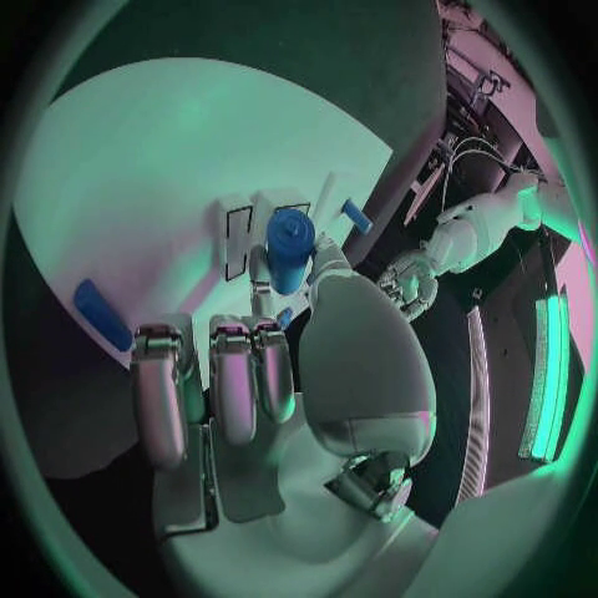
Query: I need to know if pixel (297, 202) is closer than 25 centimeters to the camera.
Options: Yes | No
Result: Yes
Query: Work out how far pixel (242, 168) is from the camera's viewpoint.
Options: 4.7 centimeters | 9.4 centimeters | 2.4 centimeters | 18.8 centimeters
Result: 9.4 centimeters
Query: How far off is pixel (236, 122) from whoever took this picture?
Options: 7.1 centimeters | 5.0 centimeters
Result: 7.1 centimeters
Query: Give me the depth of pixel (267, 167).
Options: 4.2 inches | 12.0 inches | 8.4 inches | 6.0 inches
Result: 4.2 inches
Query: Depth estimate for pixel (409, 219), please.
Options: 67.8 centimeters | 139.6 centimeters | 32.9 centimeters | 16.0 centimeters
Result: 139.6 centimeters
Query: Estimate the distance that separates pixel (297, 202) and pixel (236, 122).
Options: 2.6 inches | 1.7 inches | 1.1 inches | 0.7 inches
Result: 2.6 inches
